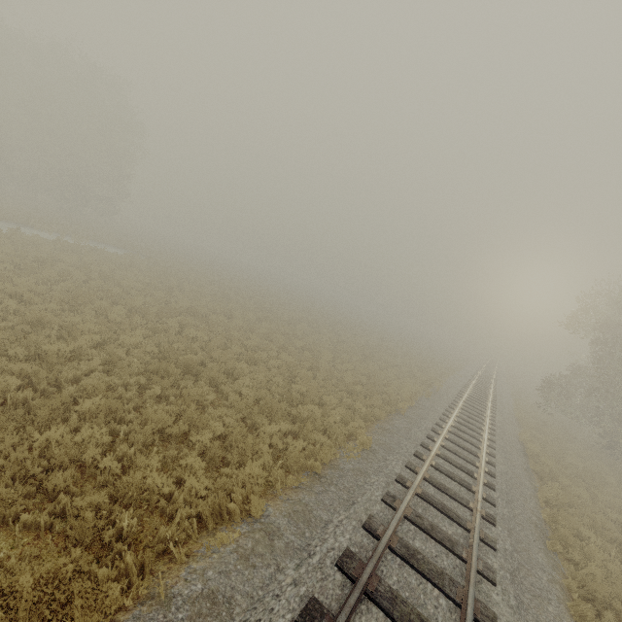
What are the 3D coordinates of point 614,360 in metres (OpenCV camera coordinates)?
(18.77, 3.03, 19.22)

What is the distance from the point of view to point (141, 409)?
25.0ft

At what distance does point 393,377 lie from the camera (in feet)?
67.6

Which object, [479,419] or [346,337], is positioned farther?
[346,337]

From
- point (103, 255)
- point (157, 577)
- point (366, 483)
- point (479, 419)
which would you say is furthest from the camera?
point (103, 255)

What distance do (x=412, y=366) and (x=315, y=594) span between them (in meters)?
23.0

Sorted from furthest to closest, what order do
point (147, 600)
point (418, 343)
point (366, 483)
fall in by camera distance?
point (418, 343) > point (366, 483) > point (147, 600)

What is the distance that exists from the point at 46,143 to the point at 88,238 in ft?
49.7

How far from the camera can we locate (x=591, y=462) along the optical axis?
1839 centimetres

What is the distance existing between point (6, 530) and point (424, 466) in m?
9.13

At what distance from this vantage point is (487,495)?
30.6 ft

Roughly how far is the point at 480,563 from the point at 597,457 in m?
21.2

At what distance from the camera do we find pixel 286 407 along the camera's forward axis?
1095cm

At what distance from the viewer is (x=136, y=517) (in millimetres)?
5223

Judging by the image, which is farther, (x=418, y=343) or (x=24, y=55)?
(x=418, y=343)

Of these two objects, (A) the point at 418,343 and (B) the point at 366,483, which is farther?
(A) the point at 418,343

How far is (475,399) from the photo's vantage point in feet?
71.9

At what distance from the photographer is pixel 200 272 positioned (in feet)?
113

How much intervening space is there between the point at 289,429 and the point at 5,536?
20.5 feet

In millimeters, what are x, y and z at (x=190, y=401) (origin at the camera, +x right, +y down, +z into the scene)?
(-3319, 2493, 8531)
